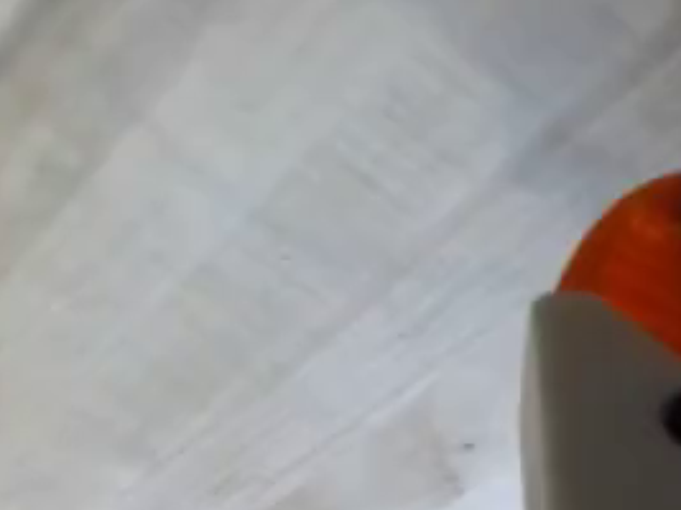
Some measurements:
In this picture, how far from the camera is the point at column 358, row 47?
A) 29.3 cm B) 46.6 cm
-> A)
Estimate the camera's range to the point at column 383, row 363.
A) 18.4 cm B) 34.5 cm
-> B)
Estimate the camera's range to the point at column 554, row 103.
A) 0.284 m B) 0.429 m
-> A)
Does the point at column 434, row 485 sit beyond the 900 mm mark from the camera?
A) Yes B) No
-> B)
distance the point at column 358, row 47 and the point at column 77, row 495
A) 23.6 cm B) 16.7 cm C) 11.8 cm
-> A)
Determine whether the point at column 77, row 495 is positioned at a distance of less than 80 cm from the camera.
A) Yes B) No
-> A)
